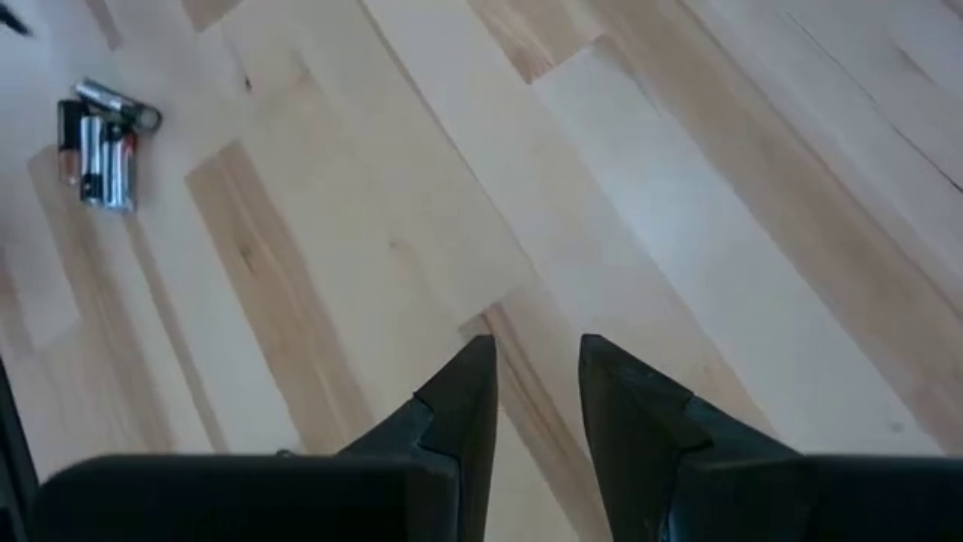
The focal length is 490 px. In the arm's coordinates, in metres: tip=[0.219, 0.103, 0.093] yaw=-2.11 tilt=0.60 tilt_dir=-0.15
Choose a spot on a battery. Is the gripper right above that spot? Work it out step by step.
Battery: at (139, 113)
Going straight down, the gripper lands at: (574, 364)
Offset right in the picture ≈ -0.228 m
Offset up in the picture ≈ 0.135 m
Picture right, in the arm's axes = (cos(yaw), sin(yaw)) = (cos(-2.11), sin(-2.11)) = (-0.513, -0.858)
Picture up, in the arm's axes = (-sin(yaw), cos(yaw)) = (0.858, -0.513)
Move = offset right × picture right + offset up × picture up = -0.228 × (-0.513, -0.858) + 0.135 × (0.858, -0.513) = (0.233, 0.126) m
Goal = tip + move = (0.219, 0.103) + (0.233, 0.126) = (0.452, 0.229) m
Distance to move = √(0.233² + 0.126²) = 0.265 m
Lined up (within 0.02 m)? 0.265 ≥ 0.02, so no
